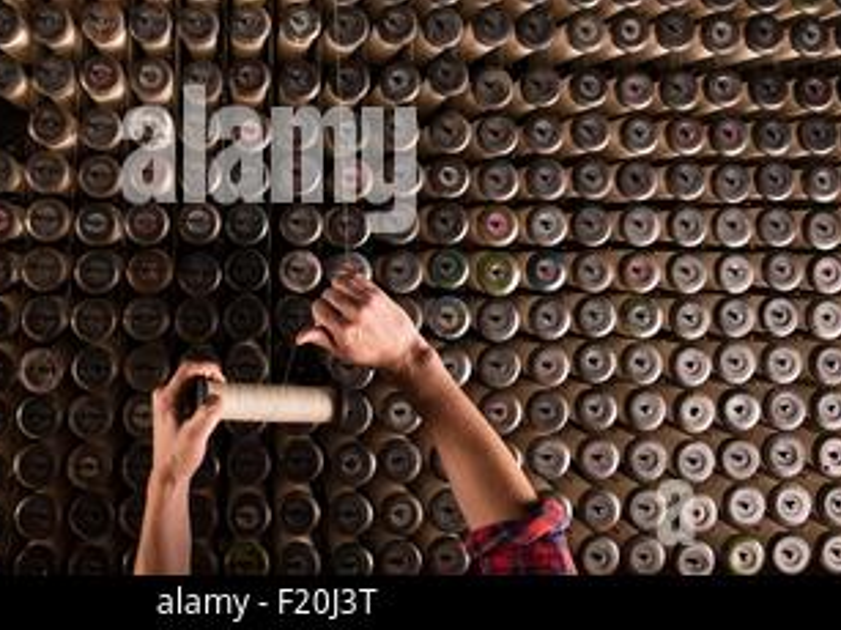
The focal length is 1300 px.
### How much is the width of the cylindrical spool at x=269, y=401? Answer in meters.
0.051

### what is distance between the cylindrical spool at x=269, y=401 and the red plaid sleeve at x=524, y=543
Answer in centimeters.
39.1

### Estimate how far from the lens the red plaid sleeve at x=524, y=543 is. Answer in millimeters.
1706

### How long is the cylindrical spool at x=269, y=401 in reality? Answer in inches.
7.7

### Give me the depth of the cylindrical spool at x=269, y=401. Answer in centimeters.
182.0

